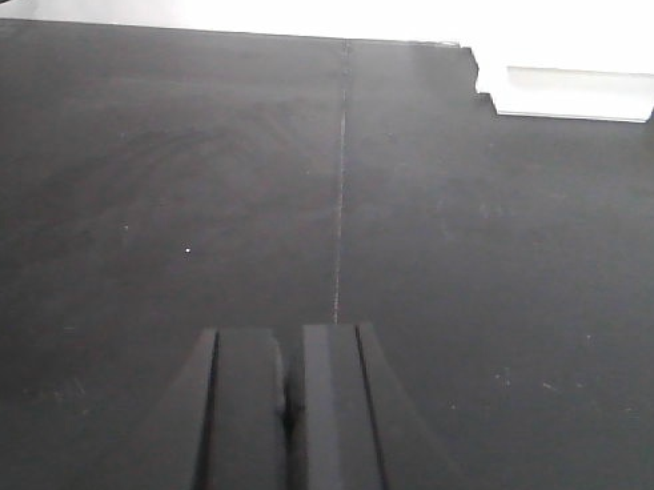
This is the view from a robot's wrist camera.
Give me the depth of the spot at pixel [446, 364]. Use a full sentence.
The estimated depth of the spot at pixel [446, 364] from the camera is 0.335 meters.

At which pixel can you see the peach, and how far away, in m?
I can't tell, because I don't see any peach.

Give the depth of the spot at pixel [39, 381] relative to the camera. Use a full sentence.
Measured from the camera, the spot at pixel [39, 381] is 0.307 meters away.

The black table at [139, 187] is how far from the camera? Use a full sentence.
The depth of the black table at [139, 187] is 0.455 meters.

